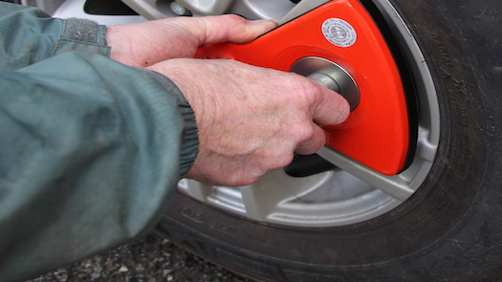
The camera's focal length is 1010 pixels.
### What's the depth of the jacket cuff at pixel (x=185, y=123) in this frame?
Roughly 0.98 m

